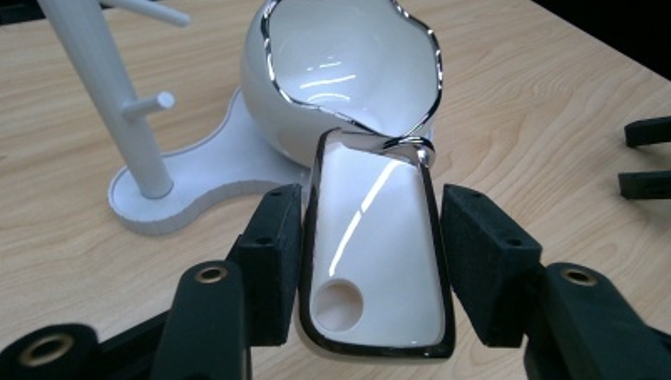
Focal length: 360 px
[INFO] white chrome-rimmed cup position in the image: (375,261)
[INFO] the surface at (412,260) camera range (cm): 9.6
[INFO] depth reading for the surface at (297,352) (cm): 23.7
